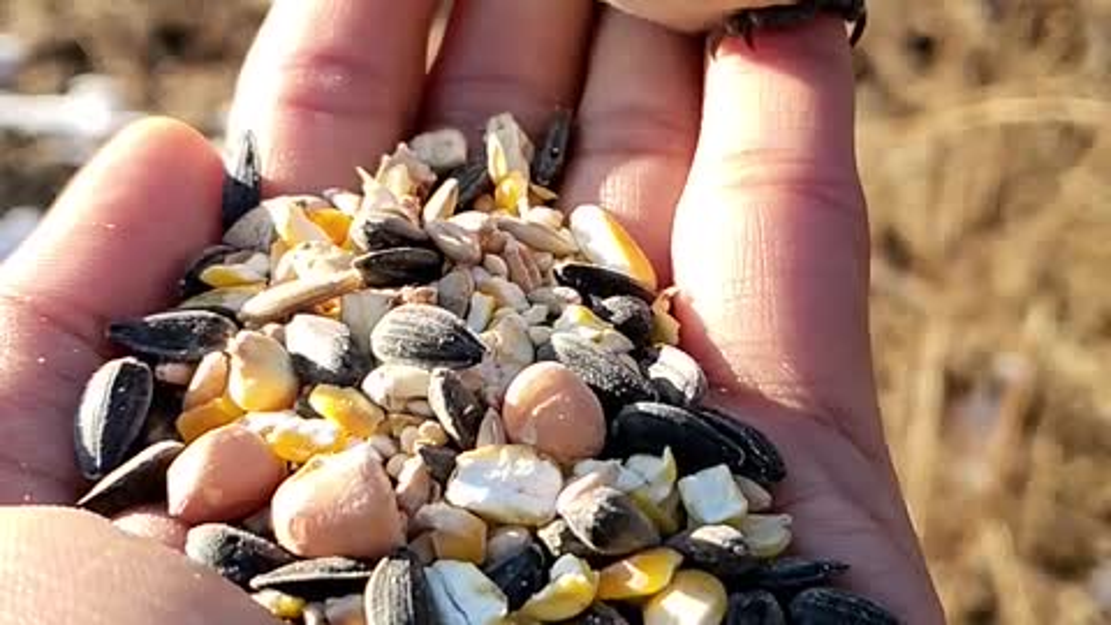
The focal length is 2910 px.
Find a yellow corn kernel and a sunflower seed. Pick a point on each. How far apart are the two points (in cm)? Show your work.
Yellow corn kernel: at (639, 575), depth ≈ 23.4 cm
Sunflower seed: at (174, 334), depth ≈ 25.3 cm
Gap in the image plane ≈ 4.4 cm
Depth gap = 25.3 - 23.4 = 1.9 cm
Distance = √(gap in the image plane² + depth gap²) = √(4.4² + 1.9²) = 4.8 cm
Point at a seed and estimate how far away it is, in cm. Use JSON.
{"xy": [674, 436], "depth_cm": 24.4}
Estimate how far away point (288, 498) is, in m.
0.233
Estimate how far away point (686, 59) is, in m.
0.288
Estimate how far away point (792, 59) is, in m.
0.278
